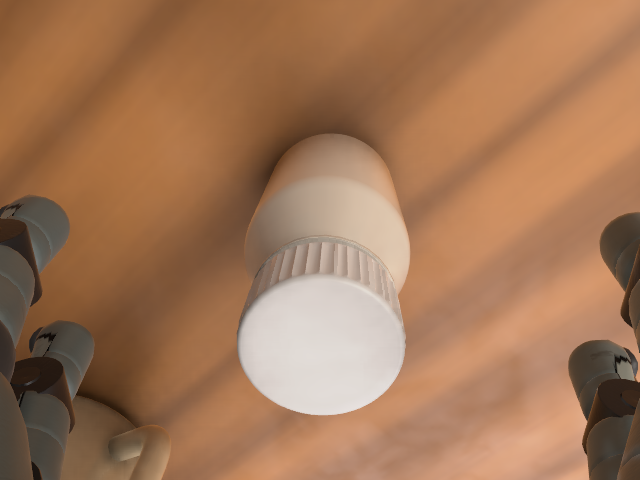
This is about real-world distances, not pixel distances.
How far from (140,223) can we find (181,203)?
0.019m

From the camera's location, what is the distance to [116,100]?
182 millimetres

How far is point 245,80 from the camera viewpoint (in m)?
0.178

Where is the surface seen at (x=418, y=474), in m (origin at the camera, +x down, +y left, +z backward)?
(0.114, -0.048, -0.249)

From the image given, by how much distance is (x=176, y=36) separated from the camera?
173 millimetres

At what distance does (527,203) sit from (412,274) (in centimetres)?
5.1

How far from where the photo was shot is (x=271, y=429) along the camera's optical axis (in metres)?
0.241

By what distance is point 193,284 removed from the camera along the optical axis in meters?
0.211

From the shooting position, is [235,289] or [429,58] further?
[235,289]

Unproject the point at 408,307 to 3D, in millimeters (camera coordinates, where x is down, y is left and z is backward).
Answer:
(28, -37, -211)

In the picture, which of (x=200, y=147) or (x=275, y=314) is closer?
(x=275, y=314)

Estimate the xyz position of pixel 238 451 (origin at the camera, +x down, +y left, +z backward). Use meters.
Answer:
(0.103, 0.040, -0.248)

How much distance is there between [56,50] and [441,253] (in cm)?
15.8

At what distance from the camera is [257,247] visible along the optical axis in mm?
129

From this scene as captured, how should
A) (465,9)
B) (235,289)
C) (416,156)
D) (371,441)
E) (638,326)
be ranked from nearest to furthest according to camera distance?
(638,326), (465,9), (416,156), (235,289), (371,441)

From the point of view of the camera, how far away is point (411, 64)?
0.173 metres

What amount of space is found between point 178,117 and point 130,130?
19 mm

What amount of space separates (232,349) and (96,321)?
0.060 metres

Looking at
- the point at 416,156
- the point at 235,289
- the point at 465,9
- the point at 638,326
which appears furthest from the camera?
the point at 235,289

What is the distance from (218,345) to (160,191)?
0.072 meters

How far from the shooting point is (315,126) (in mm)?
183

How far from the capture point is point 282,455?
0.248 m

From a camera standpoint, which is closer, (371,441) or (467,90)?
(467,90)
